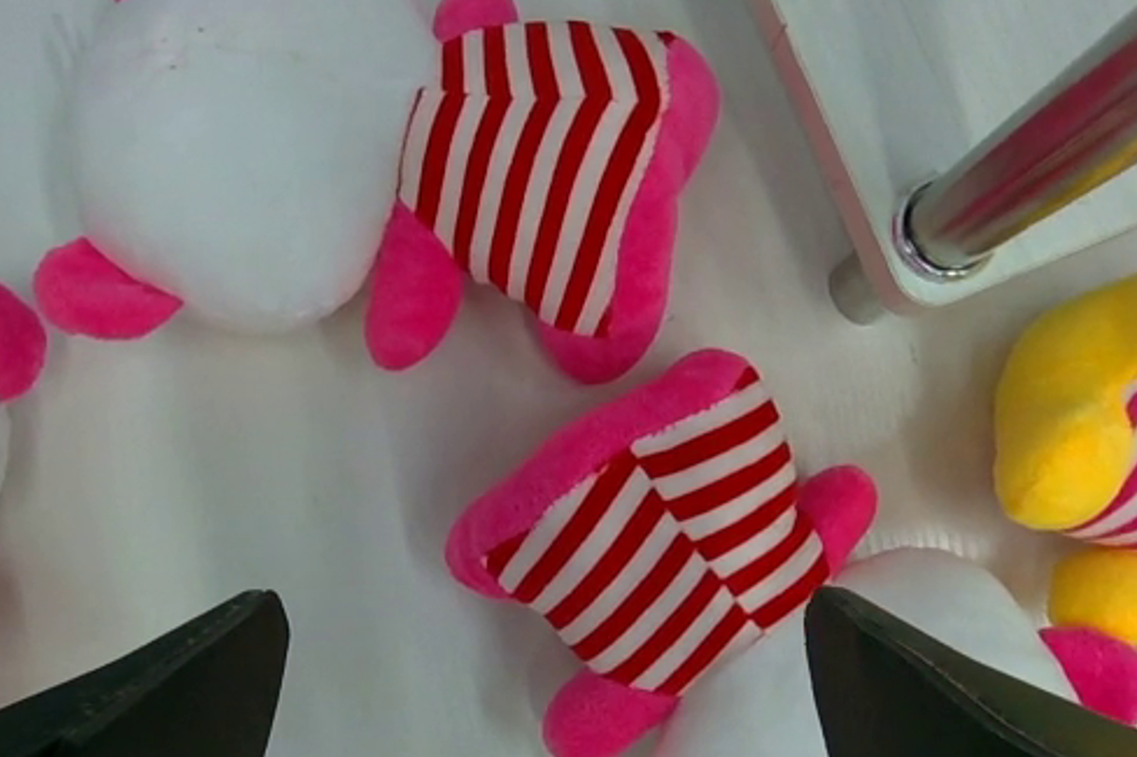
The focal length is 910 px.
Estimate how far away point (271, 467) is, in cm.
31.2
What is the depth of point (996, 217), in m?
0.220
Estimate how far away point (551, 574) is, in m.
0.249
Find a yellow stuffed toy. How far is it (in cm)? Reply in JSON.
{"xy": [1133, 401], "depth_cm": 25.9}
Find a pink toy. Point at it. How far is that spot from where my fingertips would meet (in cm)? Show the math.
Where the fingertips would meet: at (541, 615), depth ≈ 14.9 cm
Pink toy: at (541, 145), depth ≈ 23.9 cm
Ahead = object depth - fingertip depth = 23.9 - 14.9 = 9.0 cm
Right of the fingertips ≈ 0.1 cm
Down from the fingertips ≈ -11.2 cm
Straight-line distance = √(ahead² + right² + down²) = √(9.0² + 0.1² + (-11.2)²) = 14.4 cm
